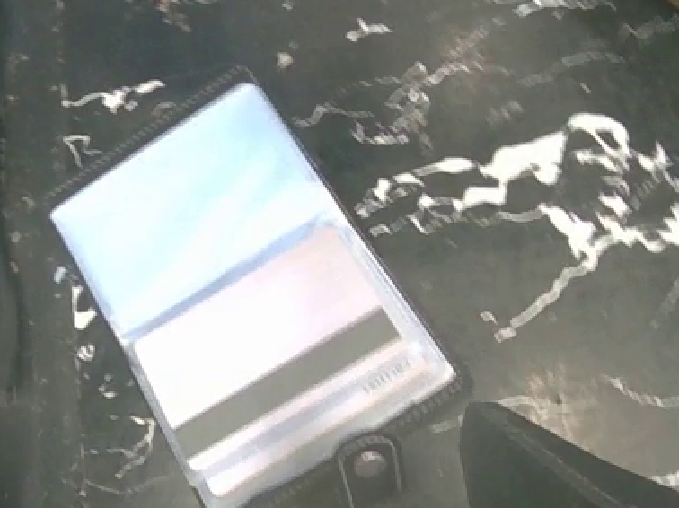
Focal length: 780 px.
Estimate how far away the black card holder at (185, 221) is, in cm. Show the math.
Actual size ≈ 9.7 cm
Opposite edges: (133, 372), (357, 229)
Apparent size = √((357 − 133)² + (372 − 229)²) = 266 px
Depth = focal length × actual size ÷ apparent size = 780 × 9.7 ÷ 266 = 28.4 cm
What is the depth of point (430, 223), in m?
0.29
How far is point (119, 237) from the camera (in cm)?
30.3
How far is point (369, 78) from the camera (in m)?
0.31
